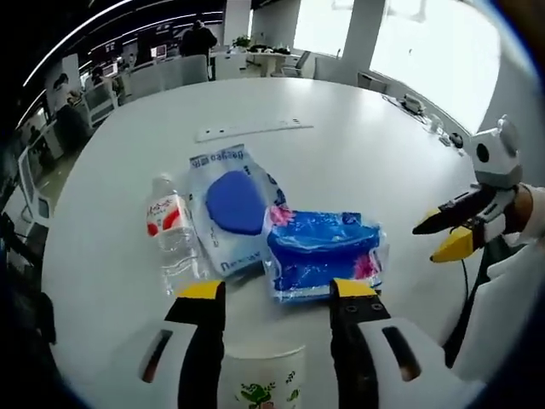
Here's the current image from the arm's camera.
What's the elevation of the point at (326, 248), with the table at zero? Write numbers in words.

Five centimetres

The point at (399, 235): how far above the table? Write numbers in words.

Zero centimetres

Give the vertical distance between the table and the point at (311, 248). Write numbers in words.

Five centimetres

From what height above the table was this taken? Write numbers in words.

Twenty centimetres

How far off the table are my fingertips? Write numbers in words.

Seven centimetres

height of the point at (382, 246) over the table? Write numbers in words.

Five centimetres

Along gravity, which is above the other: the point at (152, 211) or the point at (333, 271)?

The point at (152, 211)

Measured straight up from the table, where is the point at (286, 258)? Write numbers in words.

Five centimetres

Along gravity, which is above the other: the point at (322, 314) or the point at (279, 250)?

The point at (279, 250)

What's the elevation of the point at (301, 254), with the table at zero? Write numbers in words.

Five centimetres

